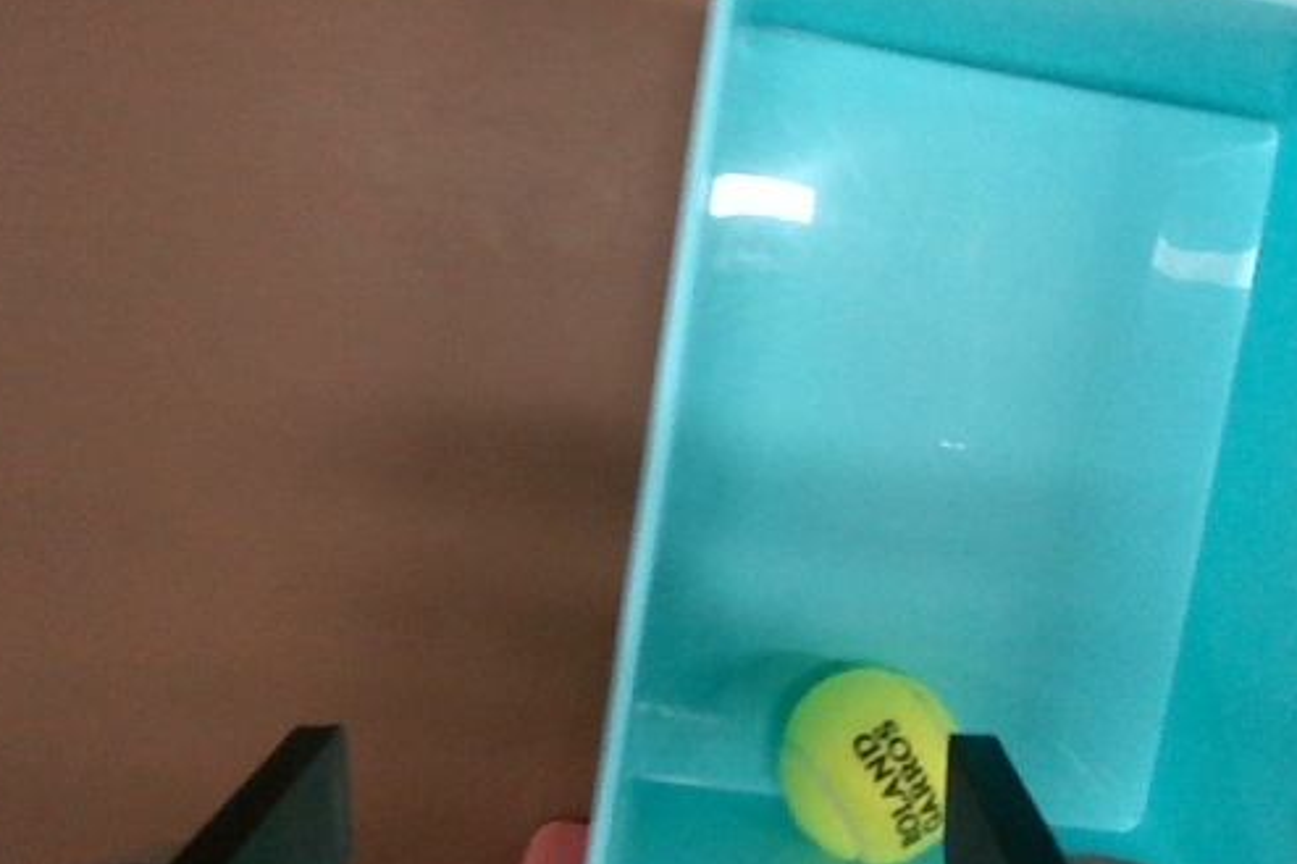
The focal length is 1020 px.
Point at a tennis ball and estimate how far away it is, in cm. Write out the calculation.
Location: (865, 744)
Opposite edges: (854, 860), (875, 667)
Apparent span = sqrt((875 - 854)^2 + (860 - 667)^2) = 194 px
Actual span ≈ 6.6 cm
Distance = focal length * actual span / apparent span = 1020 * 6.6 / 194 = 34.7 cm
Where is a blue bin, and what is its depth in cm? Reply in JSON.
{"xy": [1075, 250], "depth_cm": 40.0}
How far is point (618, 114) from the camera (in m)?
0.38
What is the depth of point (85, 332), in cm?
37.1
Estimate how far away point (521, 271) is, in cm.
38.3
